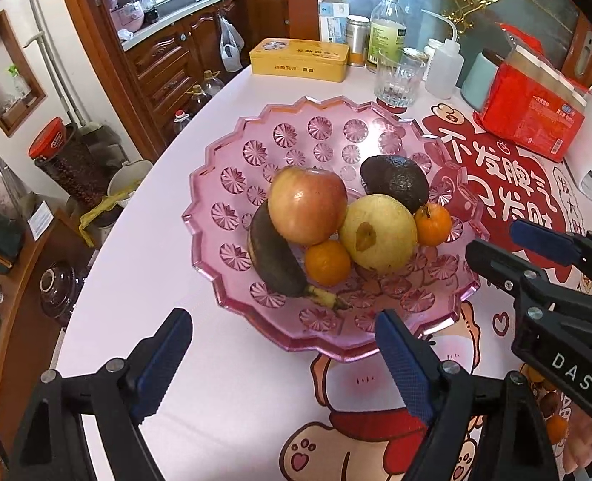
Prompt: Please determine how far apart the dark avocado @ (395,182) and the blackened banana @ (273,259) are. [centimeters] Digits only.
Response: 13.1

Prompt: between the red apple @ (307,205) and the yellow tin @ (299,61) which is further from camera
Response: yellow tin

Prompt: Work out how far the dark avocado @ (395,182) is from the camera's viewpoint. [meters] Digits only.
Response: 0.227

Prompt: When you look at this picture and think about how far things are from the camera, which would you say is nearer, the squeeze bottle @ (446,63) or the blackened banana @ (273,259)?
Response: blackened banana

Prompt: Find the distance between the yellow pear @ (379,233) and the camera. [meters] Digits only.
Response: 0.202

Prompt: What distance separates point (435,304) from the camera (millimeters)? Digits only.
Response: 176

